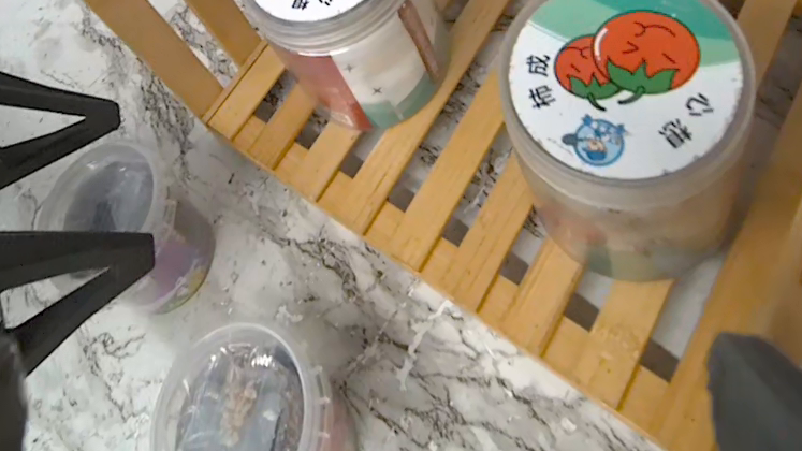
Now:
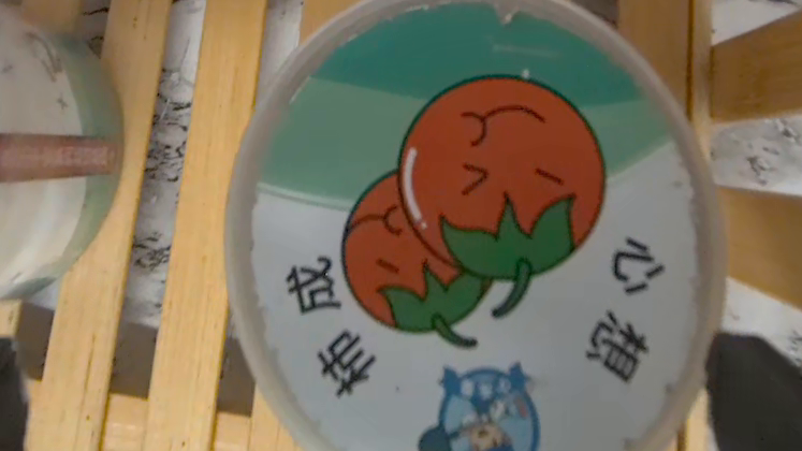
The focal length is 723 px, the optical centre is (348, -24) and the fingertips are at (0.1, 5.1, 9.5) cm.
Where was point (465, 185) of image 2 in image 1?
[625, 50]
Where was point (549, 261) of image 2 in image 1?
[655, 90]
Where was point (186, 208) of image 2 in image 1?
[464, 123]
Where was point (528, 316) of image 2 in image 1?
[636, 108]
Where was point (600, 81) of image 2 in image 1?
[710, 27]
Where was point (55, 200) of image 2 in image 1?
[412, 62]
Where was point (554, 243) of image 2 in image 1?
[660, 84]
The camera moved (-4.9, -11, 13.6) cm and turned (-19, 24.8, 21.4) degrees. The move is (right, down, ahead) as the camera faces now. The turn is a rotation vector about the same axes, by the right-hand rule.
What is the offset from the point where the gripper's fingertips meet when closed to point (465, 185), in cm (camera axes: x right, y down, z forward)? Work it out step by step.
Same point in image 1: (625, 50)
Lens distortion: small
Without the rotation = (625, 50) rotated by (19, -24.8, -21.4) degrees = (270, -235)
Shift in y = -235 - 185 = -420 px
Pixels from centre = -235 - (-24) = -211 px
Depth = (focal length * move down - pixels from centre * move ahead) / shift = (723 * (-11) - (-211) * 13.6) / (-420) = (-7953 - (-2869.6)) / (-420) = -5083.4 / (-420) = 12.1 cm
Right of the camera ~ 2.0 cm
Down from the camera ~ 3.3 cm
From the fingertips = (right, down, depth) - fingertips = (2.0, 3.3, 12.1) - (0.1, 5.1, 9.5) = (1.9, -1.8, 2.6) cm
Between the fingers? no
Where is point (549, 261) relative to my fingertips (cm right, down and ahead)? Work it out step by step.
Same point in image 1: (655, 90)
Lens distortion: small
Without the rotation = (655, 90) rotated by (19, -24.8, -21.4) degrees = (307, -206)
Shift in y = -206 - 261 = -467 px
Pixels from centre = -206 - (-24) = -182 px
Depth = (focal length * move down - pixels from centre * move ahead) / shift = (723 * (-11) - (-182) * 13.6) / (-467) = (-7953 - (-2475.2)) / (-467) = -5477.8 / (-467) = 11.7 cm
Right of the camera ~ 3.3 cm
Down from the camera ~ 4.3 cm
From the fingertips = (right, down, depth) - fingertips = (3.3, 4.3, 11.7) - (0.1, 5.1, 9.5) = (3.2, -0.8, 2.2) cm
Between the fingers? no
